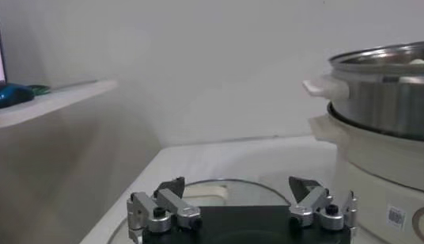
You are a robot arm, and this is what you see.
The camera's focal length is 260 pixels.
**Question:** Which is nearer to us in this shot, the steamer located at [411, 91] or the lid located at [207, 190]?
**Answer:** The steamer.

**Question:** Who's closer to the camera, the surface at [244, 21] or the surface at [51, 67]?
**Answer:** The surface at [244, 21].

**Question:** The surface at [51, 84] is how far from the camera?
**Answer:** Approximately 29.8 inches.

**Question:** How much distance separates the camera from the surface at [185, 122]?
**Answer:** Approximately 28.7 inches.

**Question:** Compute the depth of the surface at [138, 24] in camera coordinates.
**Answer:** Approximately 26.4 inches.

**Question:** What's the straight distance from the steamer located at [411, 91] over to the lid located at [207, 190]?
**Answer:** Approximately 10.4 inches.

**Question:** Distance, the surface at [51, 84] to the surface at [138, 24]?
**Answer:** Approximately 12.6 inches.

**Question:** Depth estimate for the surface at [124, 5], please.
**Answer:** Approximately 26.1 inches.

